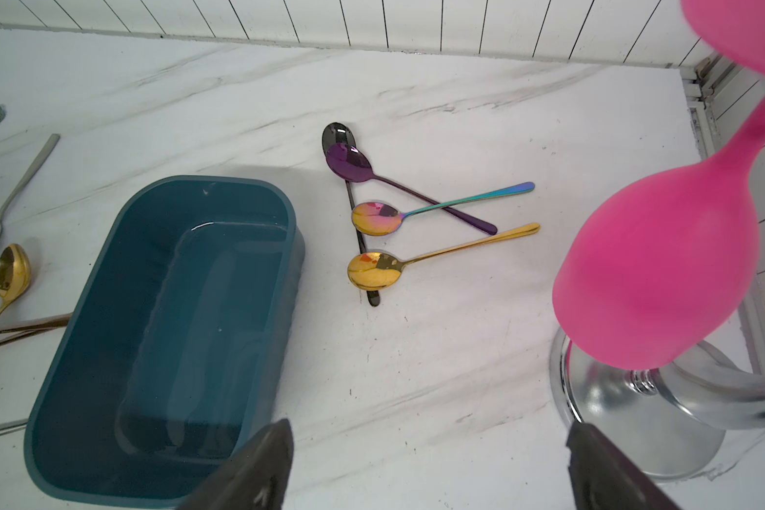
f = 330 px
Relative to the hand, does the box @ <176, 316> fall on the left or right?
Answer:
left
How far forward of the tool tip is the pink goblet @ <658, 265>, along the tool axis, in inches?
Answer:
about 2.5 inches
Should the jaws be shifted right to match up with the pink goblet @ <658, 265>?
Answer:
yes
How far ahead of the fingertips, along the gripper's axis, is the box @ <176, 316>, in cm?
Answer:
about 20.1 centimetres
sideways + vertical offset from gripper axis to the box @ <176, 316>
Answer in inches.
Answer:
left by 9.9 inches / down by 4.3 inches
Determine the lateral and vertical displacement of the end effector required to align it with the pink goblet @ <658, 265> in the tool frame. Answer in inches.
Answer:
right by 3.9 inches / up by 0.8 inches
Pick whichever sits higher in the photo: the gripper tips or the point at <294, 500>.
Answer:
the gripper tips
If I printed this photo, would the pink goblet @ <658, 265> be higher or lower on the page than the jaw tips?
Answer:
higher
